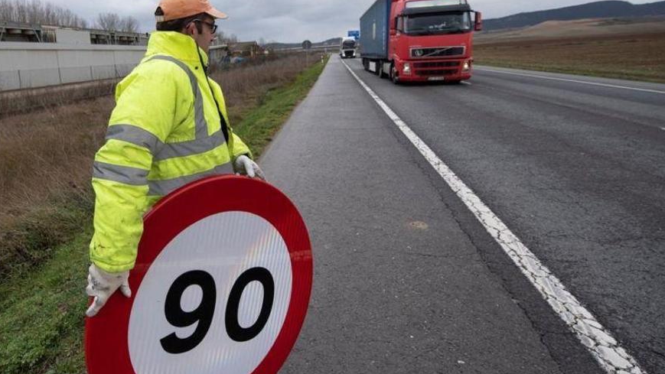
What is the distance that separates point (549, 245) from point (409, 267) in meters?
1.16

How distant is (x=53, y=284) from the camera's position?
13.9 feet

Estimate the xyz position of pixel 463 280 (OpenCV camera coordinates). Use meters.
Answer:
(0.89, 0.63, 3.23)

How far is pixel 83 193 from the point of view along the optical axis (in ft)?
22.8

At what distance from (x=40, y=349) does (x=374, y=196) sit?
333 cm

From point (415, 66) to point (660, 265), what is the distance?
47.9ft

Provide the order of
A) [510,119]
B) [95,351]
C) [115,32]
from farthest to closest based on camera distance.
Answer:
[115,32] > [510,119] > [95,351]

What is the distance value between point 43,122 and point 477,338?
789 inches

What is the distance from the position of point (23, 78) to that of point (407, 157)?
126 feet

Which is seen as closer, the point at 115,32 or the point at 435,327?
the point at 435,327

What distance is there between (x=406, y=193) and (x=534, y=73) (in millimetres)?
20150

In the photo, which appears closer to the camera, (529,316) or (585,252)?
(529,316)

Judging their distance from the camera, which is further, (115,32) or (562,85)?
(115,32)

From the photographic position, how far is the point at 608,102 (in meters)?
11.7

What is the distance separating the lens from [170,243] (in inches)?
57.9

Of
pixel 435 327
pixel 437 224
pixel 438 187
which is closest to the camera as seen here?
pixel 435 327

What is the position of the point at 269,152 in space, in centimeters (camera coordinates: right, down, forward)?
(-100, -55, 761)

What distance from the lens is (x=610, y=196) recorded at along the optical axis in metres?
4.83

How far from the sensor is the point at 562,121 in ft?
30.3

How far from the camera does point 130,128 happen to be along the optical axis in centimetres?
149

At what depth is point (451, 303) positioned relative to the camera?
2.95 meters

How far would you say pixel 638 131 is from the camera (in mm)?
7994

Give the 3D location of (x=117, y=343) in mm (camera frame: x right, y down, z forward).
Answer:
(-633, 460, 1401)
